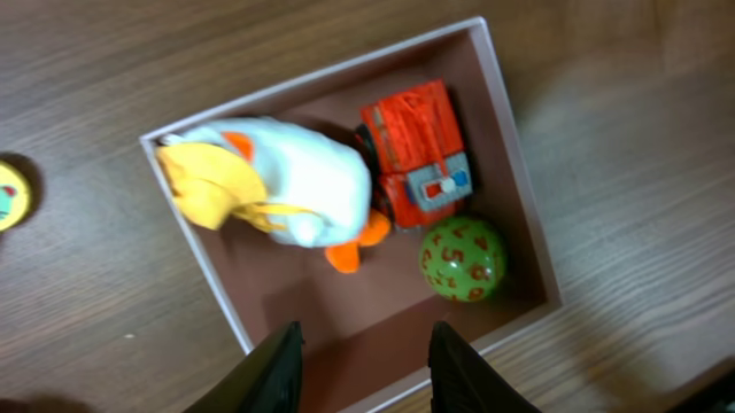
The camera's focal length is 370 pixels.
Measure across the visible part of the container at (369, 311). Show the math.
Real size ≈ 19.3 cm
Edge pixels: (211, 287), (527, 178)
Size in the image = √((527 - 211)² + (287 - 178)²) = 334 px
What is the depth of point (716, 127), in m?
0.37
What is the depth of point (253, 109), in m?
0.21
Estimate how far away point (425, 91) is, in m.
0.22
